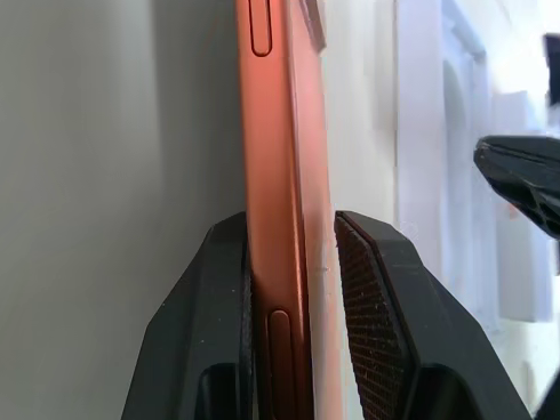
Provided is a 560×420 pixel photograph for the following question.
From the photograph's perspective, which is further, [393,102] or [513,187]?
[393,102]

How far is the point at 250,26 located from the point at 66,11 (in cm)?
4.2

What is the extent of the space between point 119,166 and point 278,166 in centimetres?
3.9

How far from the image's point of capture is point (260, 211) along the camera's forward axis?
70mm

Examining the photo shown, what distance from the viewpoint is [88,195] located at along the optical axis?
86mm

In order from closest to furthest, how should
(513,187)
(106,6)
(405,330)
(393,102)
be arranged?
1. (405,330)
2. (106,6)
3. (513,187)
4. (393,102)

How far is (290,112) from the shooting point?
2.75 inches

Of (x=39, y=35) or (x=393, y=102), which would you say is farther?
(x=393, y=102)

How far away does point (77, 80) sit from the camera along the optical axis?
8.5 centimetres

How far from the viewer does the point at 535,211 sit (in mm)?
162

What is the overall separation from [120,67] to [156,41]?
12 millimetres

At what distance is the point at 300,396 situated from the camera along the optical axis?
0.237 feet

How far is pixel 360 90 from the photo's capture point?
0.621 ft

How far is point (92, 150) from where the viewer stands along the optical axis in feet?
0.28

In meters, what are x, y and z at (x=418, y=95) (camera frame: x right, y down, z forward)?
(0.066, -0.055, 0.215)

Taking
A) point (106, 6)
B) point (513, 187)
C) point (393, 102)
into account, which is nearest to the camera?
point (106, 6)

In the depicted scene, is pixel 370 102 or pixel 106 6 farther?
pixel 370 102

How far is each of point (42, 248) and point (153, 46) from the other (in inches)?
1.99

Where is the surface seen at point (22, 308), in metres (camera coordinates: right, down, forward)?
(-0.045, 0.017, 0.077)

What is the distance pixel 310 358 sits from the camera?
7.3 centimetres

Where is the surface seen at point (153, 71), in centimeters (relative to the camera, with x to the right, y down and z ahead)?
(-2.8, -3.1, 9.9)

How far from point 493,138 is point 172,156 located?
108mm

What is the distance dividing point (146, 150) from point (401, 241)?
0.183ft
